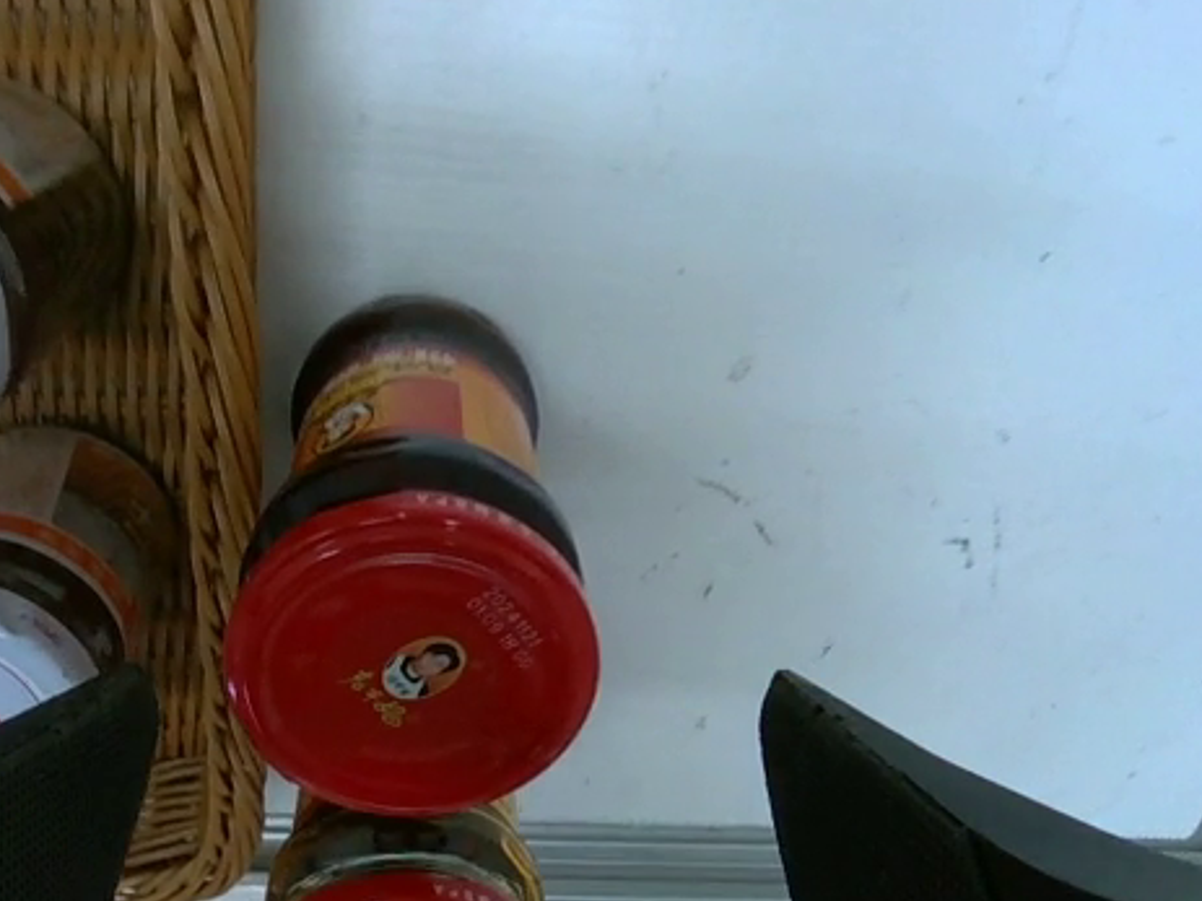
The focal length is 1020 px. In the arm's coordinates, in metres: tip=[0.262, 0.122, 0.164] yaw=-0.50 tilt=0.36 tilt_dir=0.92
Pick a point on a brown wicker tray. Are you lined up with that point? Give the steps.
Brown wicker tray: pixel (125, 29)
Going straight down, the gripper lands at: (454, 607)
Offset right in the image: about -0.074 m
Offset up in the image: about 0.081 m
Image right, in the arm's axes = (cos(yaw), sin(yaw)) = (cos(-0.50), sin(-0.50)) = (0.878, -0.479)
Image up, in the arm's axes = (-sin(yaw), cos(yaw)) = (0.479, 0.878)
Move = offset right * image right + offset up * image up = -0.074 * (0.878, -0.479) + 0.081 * (0.479, 0.878) = (-0.026, 0.107) m
Goal = tip + move = (0.262, 0.122) + (-0.026, 0.107) = (0.236, 0.229) m
Distance to move = sqrt((-0.026)^2 + 0.107^2) = 0.110 m
Lined up (within 0.02 m)? 0.110 >= 0.02, so no
